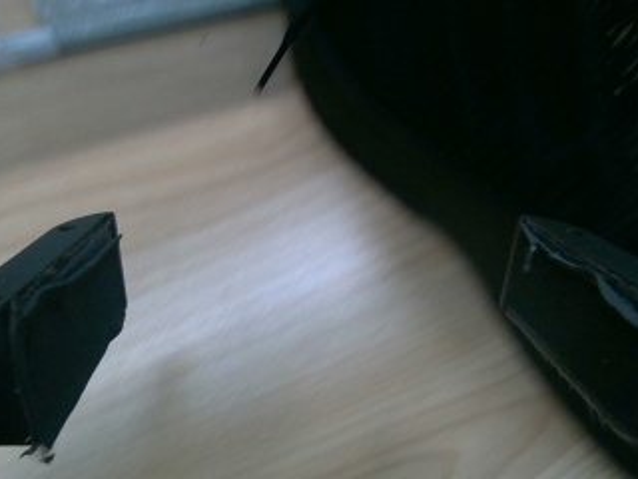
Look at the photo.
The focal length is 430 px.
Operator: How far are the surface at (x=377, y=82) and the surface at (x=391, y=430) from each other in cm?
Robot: About 11.4 cm
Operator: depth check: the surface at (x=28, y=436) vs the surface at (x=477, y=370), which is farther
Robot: The surface at (x=477, y=370)
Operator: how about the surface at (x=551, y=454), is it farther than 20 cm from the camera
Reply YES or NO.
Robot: NO
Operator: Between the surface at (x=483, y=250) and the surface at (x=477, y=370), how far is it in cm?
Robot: About 3.9 cm
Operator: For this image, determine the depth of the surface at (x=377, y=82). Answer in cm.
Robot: About 15.3 cm
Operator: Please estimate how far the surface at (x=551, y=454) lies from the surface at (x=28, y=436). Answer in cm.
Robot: About 14.2 cm
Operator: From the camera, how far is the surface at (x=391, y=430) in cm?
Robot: About 13.2 cm
